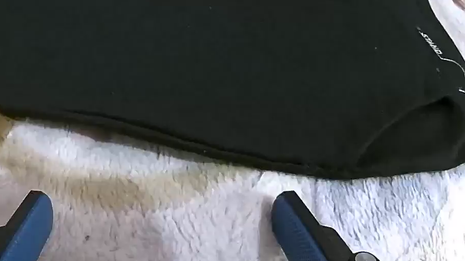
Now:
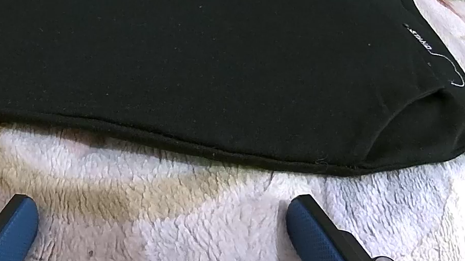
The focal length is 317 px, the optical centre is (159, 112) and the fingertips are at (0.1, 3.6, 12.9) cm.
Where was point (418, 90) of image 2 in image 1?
[422, 97]
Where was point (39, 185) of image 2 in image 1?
[46, 172]
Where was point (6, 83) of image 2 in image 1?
[22, 80]
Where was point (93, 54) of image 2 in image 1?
[105, 53]
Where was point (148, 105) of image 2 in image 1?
[150, 104]
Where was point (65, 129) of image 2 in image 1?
[73, 124]
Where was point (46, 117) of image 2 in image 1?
[56, 113]
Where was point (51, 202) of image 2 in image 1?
[57, 189]
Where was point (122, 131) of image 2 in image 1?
[125, 128]
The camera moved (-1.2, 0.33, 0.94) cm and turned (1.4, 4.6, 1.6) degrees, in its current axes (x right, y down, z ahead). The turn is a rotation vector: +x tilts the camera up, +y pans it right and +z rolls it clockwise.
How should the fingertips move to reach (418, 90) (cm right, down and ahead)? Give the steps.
Same point in image 1: (422, 97)
Lens distortion: too large to triangulate
Depth by eye ≈ 14.3 cm
Right of the camera ≈ 15.6 cm
Down from the camera ≈ -1.3 cm
Offset = (right, down, depth) - fingertips = (15.6, -1.3, 14.3) - (0.1, 3.6, 12.9) = (15.5, -4.9, 1.4) cm
If I closed now, would that point be between the fingertips? no
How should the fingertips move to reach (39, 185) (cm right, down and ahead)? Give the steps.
Same point in image 1: (46, 172)
Lens distortion: large, but it mostly cancels out here
Without the rotation = (46, 172) rotated by (-1.4, -4.6, -1.6) degrees = (18, 186)
Disparity in x = 18 - 39 = -21 px
Pixels from centre = 18 - 159 = -141 px
Depth = (focal length * move right - pixels from centre * move ahead) / disparity = (317 * (-1.2) - (-141) * 0.94) / (-21) = (-380.4 - (-132.54)) / (-21) = -247.86 / (-21) = 11.8 cm
Right of the camera ≈ -4.8 cm
Down from the camera ≈ 2.9 cm
Offset = (right, down, depth) - fingertips = (-4.8, 2.9, 11.8) - (0.1, 3.6, 12.9) = (-4.9, -0.7, -1.1) cm
If I closed now, would that point be between the fingertips? maybe
